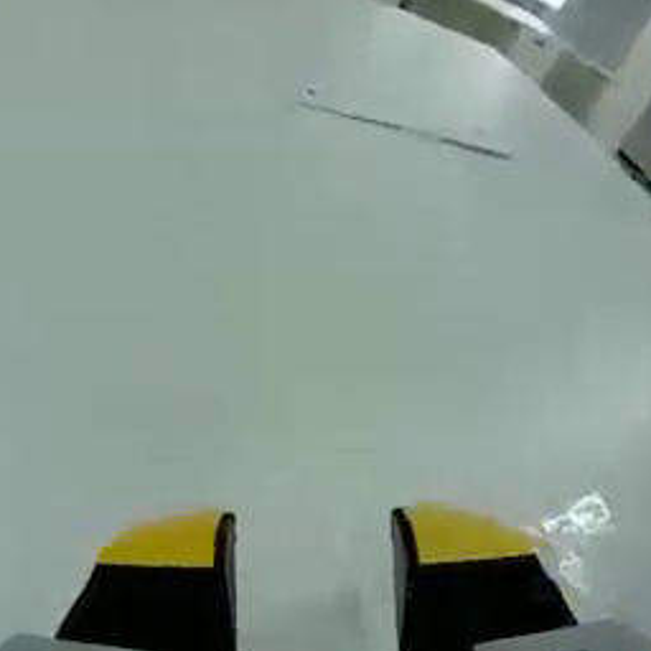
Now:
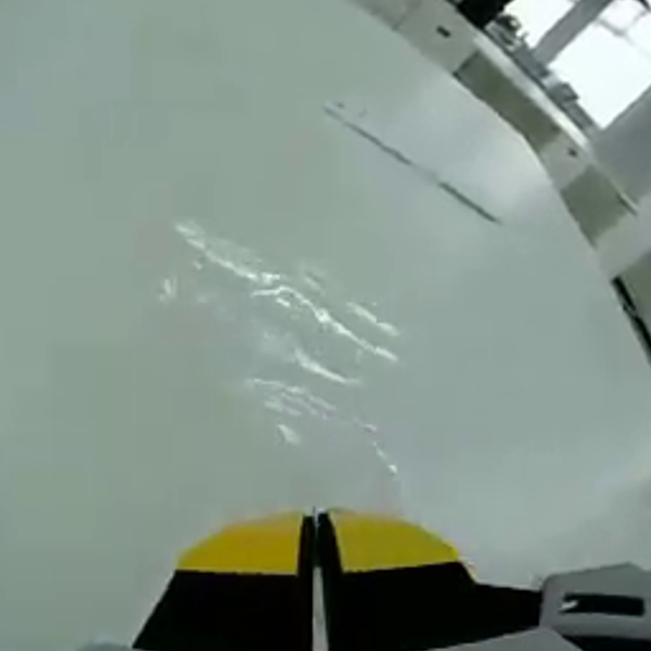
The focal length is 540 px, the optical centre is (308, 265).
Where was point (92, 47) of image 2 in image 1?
[24, 131]
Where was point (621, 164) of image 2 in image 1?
[588, 38]
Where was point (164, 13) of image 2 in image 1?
[90, 58]
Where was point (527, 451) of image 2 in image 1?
[618, 405]
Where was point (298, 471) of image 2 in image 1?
hidden
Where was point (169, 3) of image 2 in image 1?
[92, 44]
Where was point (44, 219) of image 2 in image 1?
[38, 378]
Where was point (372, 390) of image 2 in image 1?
[455, 417]
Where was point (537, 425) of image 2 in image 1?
[619, 371]
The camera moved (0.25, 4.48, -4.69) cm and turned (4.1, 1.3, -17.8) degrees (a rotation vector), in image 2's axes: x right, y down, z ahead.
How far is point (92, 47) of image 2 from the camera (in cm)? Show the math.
Match in image 1: (24, 131)
Lens distortion: too large to triangulate
Depth ~ 34.8 cm
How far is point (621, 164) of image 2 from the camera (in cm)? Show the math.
Match in image 1: (588, 38)
Lens distortion: too large to triangulate
Depth ~ 369.8 cm
